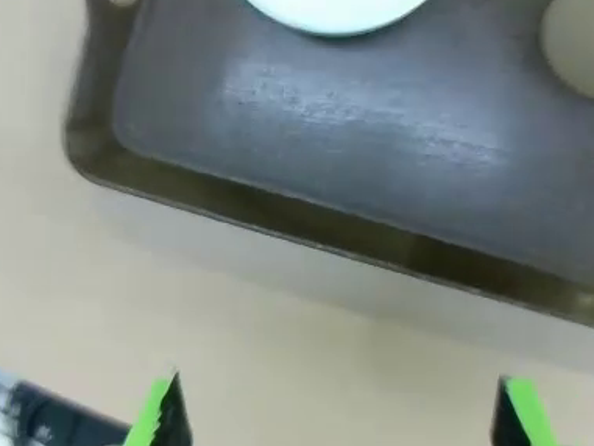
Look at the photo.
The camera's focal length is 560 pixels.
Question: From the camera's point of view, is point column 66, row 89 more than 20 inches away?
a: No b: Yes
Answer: a

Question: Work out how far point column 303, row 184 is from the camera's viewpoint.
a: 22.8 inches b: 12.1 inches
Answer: b

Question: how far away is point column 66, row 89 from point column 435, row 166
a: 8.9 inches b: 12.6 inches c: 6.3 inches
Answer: a

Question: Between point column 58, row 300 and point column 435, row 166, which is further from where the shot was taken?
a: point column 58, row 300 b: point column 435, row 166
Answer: a

